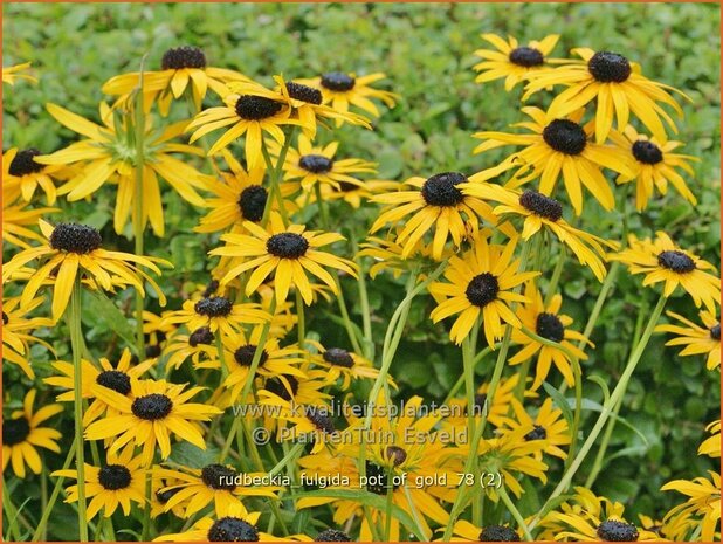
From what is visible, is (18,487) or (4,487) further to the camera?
(18,487)

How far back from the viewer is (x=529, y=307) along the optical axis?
2354mm

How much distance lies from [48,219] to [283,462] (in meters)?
1.26

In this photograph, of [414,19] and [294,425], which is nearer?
[294,425]

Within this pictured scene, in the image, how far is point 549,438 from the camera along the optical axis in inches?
92.7

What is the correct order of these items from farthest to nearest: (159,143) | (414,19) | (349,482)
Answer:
(414,19), (159,143), (349,482)

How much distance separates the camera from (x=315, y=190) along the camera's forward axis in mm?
2475

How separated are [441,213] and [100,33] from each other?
89.5 inches

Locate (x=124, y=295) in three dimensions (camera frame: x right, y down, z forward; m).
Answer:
(-0.62, 0.06, 2.74)

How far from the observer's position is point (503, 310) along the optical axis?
185 centimetres

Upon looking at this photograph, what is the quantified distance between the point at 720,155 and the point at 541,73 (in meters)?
1.31

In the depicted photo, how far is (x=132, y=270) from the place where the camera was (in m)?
2.04

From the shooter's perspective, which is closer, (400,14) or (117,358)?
(117,358)

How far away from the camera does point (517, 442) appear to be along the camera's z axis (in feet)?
6.81

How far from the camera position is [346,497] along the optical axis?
1.76 meters

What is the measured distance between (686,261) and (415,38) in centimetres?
174

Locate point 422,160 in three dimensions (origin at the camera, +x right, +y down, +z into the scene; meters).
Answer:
(0.18, -0.32, 3.04)

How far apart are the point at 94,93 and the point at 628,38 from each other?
6.28 feet

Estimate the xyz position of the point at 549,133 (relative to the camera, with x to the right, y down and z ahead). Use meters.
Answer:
(0.38, -0.28, 2.12)

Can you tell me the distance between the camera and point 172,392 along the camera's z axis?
78.0 inches

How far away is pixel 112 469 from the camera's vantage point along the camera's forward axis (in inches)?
78.9

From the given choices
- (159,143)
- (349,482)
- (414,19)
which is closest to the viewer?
(349,482)

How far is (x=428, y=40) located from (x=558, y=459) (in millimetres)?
1619
